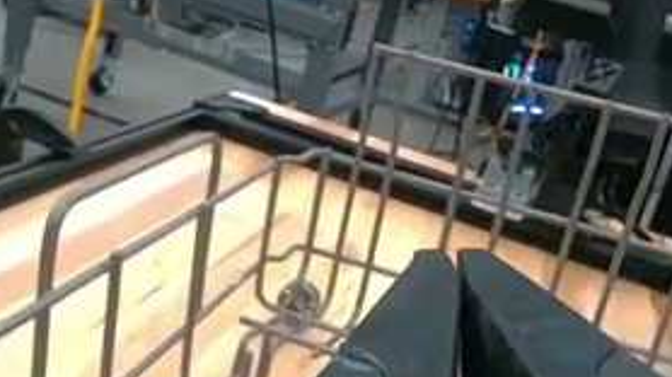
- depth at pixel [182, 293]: 20.3 inches.
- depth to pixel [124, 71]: 153.6 inches.
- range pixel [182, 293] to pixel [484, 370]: 17.6 inches.
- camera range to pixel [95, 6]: 45.1 inches.
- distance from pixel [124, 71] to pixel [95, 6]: 112.6 inches.
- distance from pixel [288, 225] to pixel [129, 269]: 6.7 inches.
